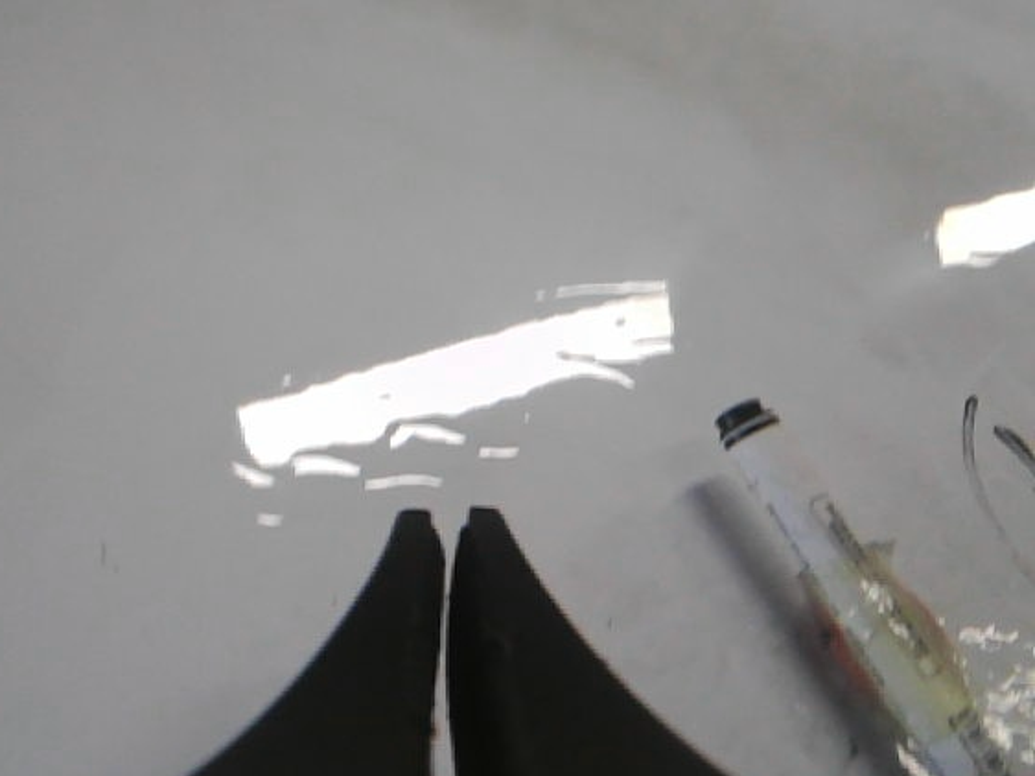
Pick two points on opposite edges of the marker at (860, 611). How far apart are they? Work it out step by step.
Real size ≈ 2.2 cm
Edges: (826, 635), (899, 585)
Apparent size = √((899 - 826)² + (635 - 585)²) = 88 px
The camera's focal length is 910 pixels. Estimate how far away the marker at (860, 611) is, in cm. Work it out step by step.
Depth = focal length × real size / apparent size = 910 × 2.2 / 88 = 22.8 cm
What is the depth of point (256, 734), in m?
0.067
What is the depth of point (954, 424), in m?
0.273
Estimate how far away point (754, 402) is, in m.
0.239
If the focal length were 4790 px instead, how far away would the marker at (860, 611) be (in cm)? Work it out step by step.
Depth = focal length × real size / apparent size = 4790 × 2.2 / 88 = 119.8 cm
